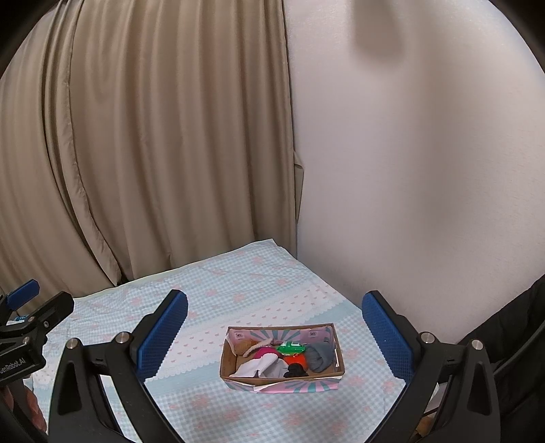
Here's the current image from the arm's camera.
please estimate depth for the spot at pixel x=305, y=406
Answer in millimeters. 413 millimeters
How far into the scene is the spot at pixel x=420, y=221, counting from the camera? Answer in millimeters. 532 millimeters
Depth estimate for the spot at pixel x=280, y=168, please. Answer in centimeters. 105.5 centimeters
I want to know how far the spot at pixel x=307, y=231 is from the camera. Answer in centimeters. 112.4 centimeters
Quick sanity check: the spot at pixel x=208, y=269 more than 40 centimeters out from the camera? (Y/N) Y
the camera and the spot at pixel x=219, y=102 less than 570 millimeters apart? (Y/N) N
